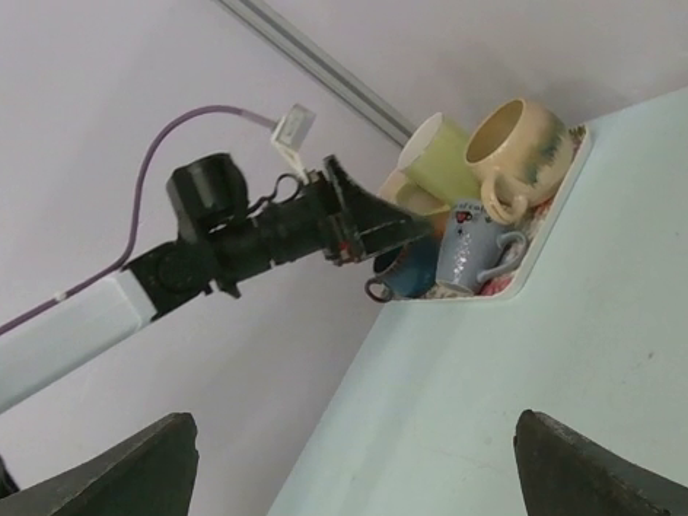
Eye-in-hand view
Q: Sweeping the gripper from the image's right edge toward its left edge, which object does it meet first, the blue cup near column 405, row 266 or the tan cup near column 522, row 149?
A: The tan cup
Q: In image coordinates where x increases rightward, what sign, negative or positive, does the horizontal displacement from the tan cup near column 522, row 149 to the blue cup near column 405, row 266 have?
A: Negative
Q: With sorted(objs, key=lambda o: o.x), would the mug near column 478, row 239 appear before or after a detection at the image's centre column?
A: After
